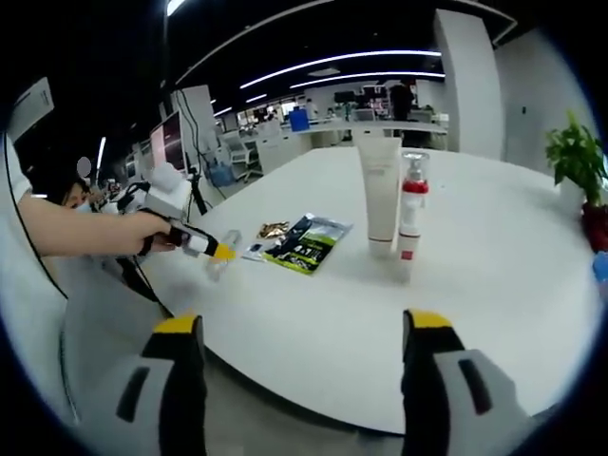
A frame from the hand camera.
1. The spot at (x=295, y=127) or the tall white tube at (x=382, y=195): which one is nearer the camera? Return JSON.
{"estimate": "tall white tube at (x=382, y=195)"}
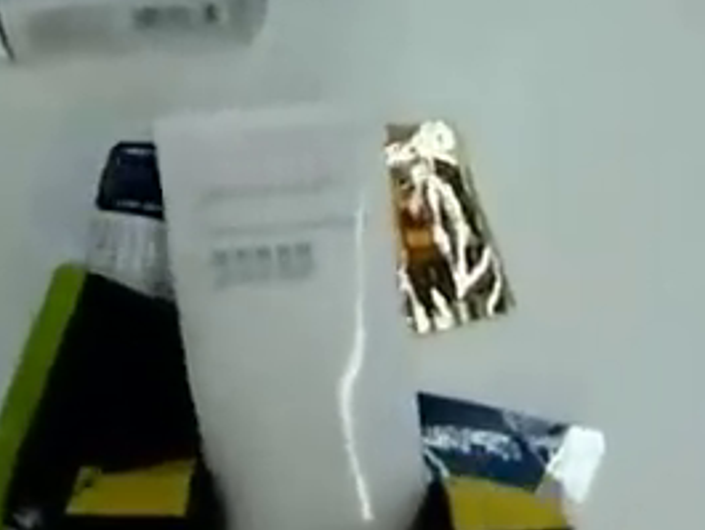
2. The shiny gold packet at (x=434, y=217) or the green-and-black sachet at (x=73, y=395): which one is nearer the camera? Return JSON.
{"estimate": "green-and-black sachet"}
